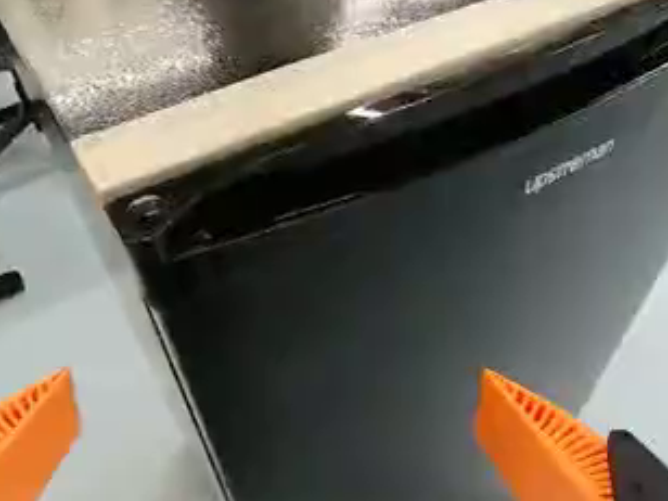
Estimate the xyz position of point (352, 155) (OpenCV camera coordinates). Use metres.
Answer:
(0.007, -0.040, 0.224)

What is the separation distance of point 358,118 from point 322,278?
0.07 metres

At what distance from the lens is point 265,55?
10.91 inches

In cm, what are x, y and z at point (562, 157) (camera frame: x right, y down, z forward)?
(12.2, -5.0, 29.5)

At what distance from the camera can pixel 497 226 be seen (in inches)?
11.64

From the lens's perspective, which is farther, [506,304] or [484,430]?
[506,304]

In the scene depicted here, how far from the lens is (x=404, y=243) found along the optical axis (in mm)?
254

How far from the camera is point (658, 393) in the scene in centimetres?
103.7

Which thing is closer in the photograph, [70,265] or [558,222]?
[558,222]

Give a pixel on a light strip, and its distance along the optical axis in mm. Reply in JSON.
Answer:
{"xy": [391, 68], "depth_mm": 259}

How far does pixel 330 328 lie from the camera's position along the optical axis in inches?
10.21

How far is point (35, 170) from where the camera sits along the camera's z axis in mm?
1645

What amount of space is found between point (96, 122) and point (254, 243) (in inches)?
4.03

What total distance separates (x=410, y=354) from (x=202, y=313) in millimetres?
161

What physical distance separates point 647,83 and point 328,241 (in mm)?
214

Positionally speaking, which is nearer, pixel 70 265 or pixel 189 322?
pixel 189 322

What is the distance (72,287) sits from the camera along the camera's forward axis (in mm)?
1236

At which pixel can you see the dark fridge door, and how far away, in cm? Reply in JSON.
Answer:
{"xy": [434, 313], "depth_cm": 31.3}

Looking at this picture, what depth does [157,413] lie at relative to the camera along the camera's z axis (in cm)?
98.0
